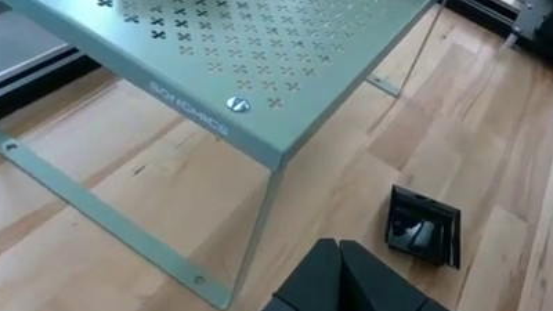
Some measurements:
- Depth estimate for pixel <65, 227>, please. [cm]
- Looks like 29.7 centimetres.
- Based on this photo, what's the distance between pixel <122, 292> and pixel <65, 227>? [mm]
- They're about 61 millimetres apart.
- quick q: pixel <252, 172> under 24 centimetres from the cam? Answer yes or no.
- no
